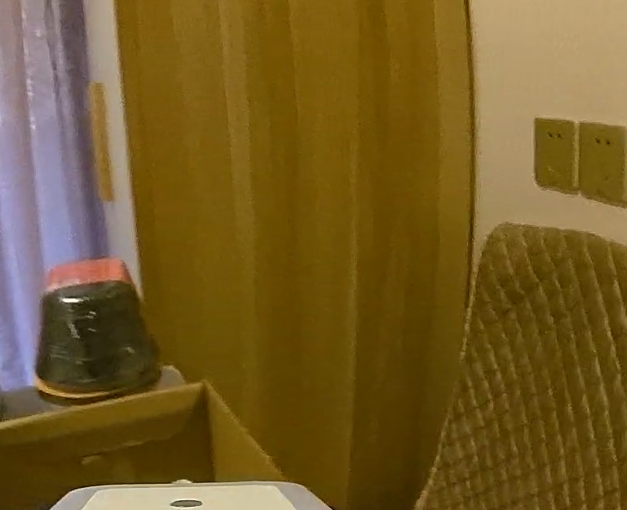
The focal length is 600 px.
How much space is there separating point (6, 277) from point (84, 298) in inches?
40.39

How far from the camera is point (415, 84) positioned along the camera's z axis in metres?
0.85

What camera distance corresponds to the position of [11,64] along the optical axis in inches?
52.01

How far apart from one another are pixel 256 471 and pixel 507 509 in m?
0.50

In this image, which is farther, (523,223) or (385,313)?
(385,313)

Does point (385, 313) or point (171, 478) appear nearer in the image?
point (171, 478)

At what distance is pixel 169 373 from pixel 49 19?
3.595ft

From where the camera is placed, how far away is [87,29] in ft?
4.37

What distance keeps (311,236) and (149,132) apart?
10.05 inches

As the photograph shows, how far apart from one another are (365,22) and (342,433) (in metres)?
0.61

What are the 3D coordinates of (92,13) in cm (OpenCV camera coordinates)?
(-43.7, -53.3, 117.5)

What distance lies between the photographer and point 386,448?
975 mm

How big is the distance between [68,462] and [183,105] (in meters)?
0.47

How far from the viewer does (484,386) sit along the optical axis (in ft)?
2.63

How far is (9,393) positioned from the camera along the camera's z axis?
69.7cm

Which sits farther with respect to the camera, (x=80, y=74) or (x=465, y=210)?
(x=80, y=74)

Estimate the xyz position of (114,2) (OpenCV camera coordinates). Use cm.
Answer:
(-22.3, -31.8, 67.7)

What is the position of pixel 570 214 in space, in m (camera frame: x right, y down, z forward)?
(0.328, -0.063, 0.731)

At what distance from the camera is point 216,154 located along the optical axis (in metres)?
0.76

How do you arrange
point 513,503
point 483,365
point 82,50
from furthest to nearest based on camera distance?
point 82,50, point 483,365, point 513,503

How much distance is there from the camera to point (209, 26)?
724 mm

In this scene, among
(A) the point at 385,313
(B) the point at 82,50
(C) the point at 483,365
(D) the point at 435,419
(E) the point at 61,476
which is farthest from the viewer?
(B) the point at 82,50

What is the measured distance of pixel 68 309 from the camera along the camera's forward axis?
1.753ft
